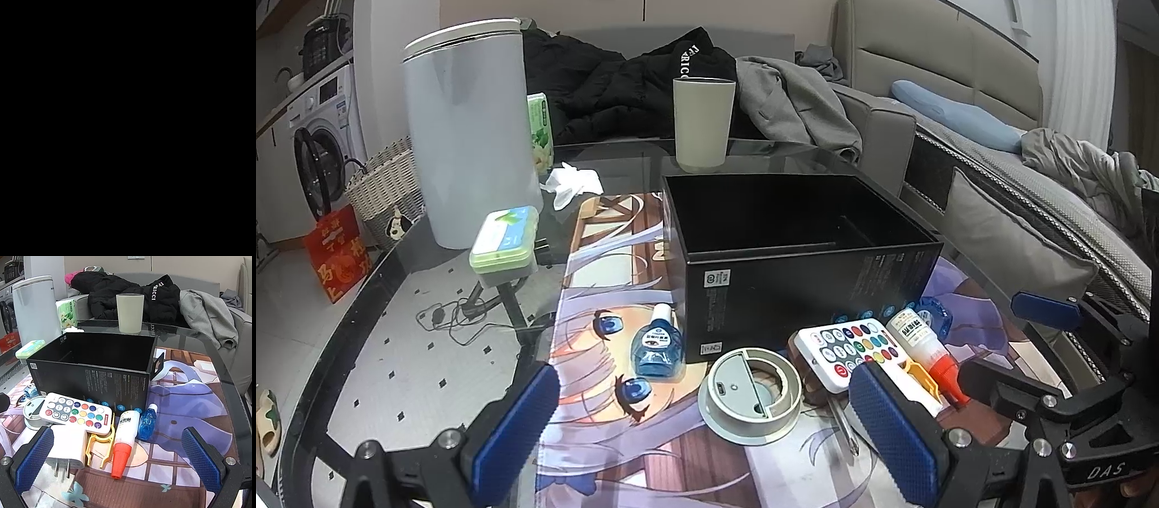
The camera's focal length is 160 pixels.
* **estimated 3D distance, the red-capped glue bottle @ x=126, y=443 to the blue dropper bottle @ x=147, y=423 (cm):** 3.1
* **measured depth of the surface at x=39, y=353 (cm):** 21.6
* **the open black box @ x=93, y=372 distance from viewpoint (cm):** 17.2
